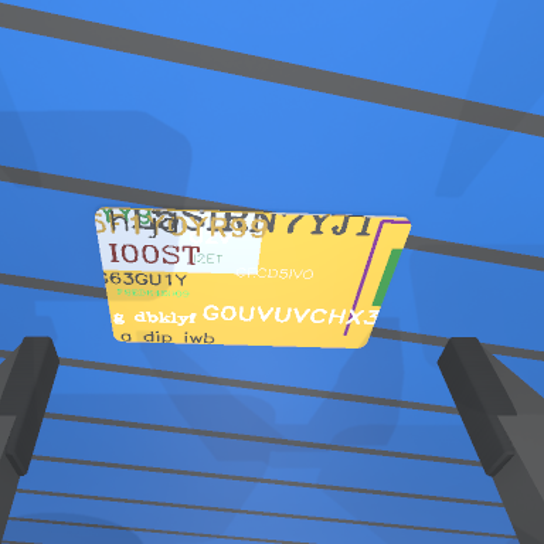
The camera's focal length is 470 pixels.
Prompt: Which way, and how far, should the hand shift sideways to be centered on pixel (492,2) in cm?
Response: right 4.6 cm

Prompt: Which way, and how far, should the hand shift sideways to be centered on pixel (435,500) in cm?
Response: right 10.6 cm

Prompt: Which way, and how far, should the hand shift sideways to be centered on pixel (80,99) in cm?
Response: left 4.0 cm

